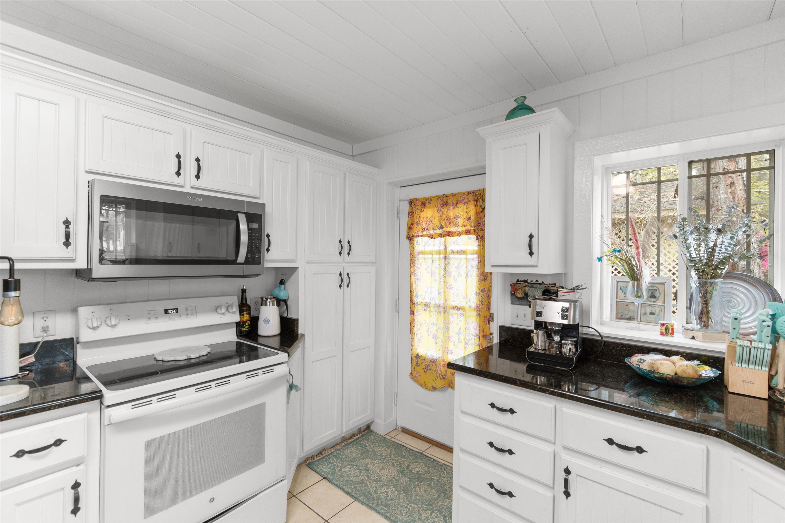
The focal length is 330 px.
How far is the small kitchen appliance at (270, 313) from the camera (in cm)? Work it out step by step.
Edge pixels: (269, 295), (269, 336)
True span ≈ 28.7 cm
Apparent span = 336 - 295 = 41 px
Distance = focal length * true span / apparent span = 330 * 28.7 / 41 = 231.0 cm
